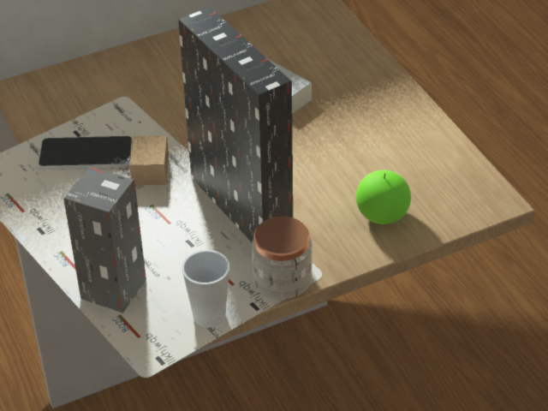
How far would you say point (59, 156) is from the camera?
219.3 cm

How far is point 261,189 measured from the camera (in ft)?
6.358

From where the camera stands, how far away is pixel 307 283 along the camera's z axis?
6.451ft

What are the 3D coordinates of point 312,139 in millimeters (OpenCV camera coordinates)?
(64, -110, 2226)

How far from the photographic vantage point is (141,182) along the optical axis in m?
2.147

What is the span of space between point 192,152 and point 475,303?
1.259 metres

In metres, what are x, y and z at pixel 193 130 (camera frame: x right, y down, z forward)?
(-0.123, -0.115, 2.069)

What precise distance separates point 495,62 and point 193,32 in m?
2.066

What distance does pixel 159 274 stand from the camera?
2.007m

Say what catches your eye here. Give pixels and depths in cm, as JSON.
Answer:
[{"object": "cup", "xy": [206, 286], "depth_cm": 185.5}]

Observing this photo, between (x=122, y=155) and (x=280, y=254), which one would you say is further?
(x=122, y=155)

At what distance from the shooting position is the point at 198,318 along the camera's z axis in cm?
192.0

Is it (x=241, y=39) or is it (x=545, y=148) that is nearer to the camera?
(x=241, y=39)

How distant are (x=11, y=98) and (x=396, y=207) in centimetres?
72.3

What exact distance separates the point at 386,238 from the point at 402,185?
0.280ft

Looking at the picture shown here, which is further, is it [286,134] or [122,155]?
[122,155]

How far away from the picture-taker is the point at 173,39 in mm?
2433

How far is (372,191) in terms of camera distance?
2.030m
